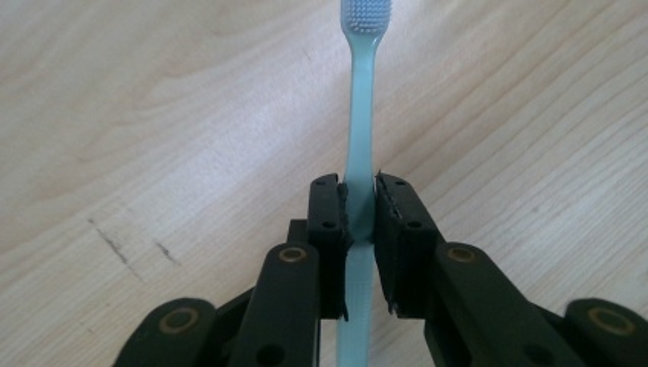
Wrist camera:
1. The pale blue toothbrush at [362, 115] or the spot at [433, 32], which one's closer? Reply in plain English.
The pale blue toothbrush at [362, 115], by the look of it.
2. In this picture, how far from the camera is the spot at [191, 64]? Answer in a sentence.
That's 16.2 cm.
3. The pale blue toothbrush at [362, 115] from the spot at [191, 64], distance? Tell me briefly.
10.8 cm
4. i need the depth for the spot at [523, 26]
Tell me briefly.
15.7 cm from the camera.
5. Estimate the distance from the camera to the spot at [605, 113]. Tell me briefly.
Estimated at 16.1 cm.
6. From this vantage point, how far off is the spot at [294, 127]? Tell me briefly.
Estimated at 16.5 cm.
